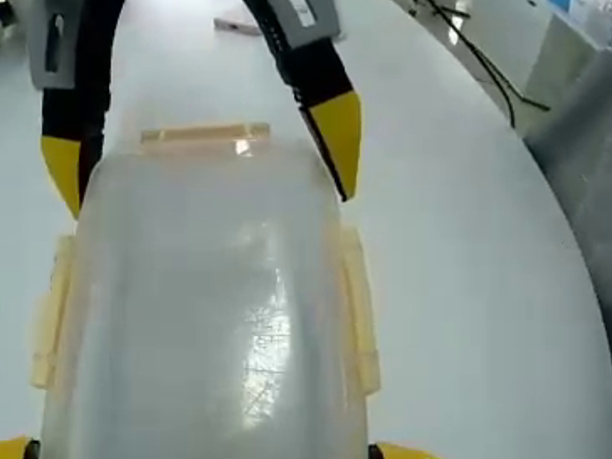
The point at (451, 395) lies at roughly 17.7 cm from the camera.
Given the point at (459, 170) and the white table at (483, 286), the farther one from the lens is the point at (459, 170).
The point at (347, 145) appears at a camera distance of 14.3 cm.
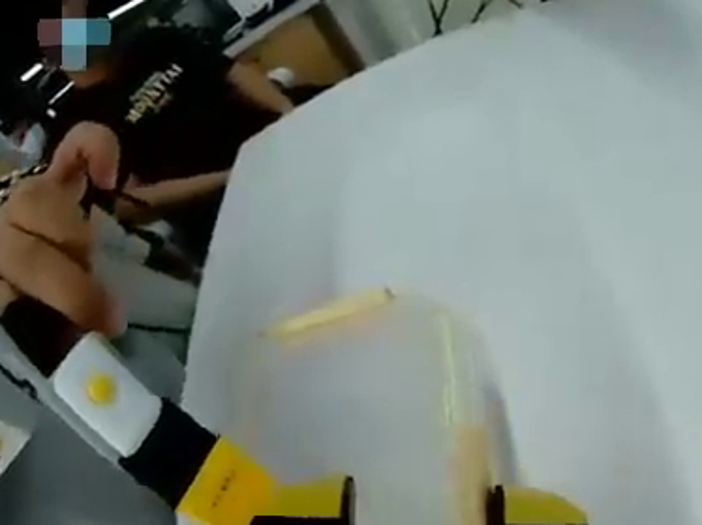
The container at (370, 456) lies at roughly 19.7 cm from the camera.
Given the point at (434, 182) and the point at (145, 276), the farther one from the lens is the point at (145, 276).
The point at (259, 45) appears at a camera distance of 171.7 cm.
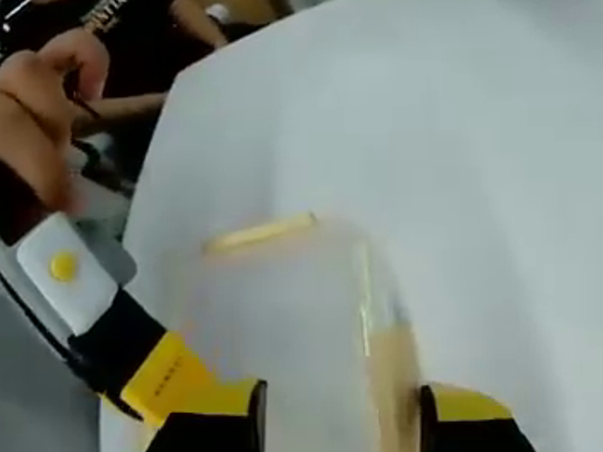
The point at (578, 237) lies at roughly 16.7 cm from the camera.
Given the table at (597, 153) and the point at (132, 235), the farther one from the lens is the point at (132, 235).
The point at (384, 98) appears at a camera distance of 29.7 cm.
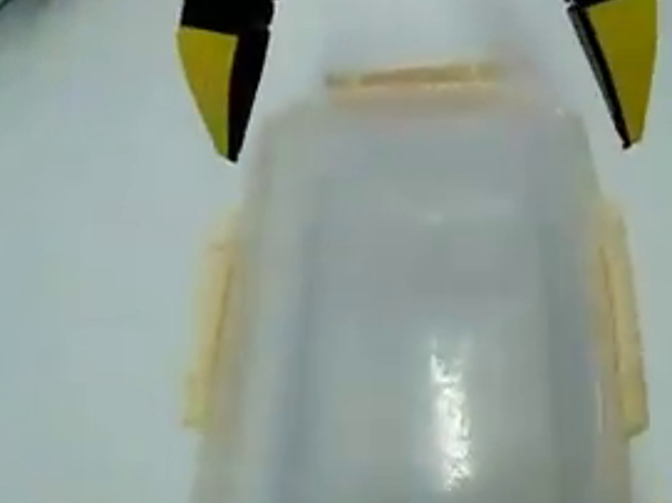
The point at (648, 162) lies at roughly 21.6 cm from the camera.
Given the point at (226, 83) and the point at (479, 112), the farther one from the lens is the point at (479, 112).
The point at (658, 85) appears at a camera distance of 23.7 cm.
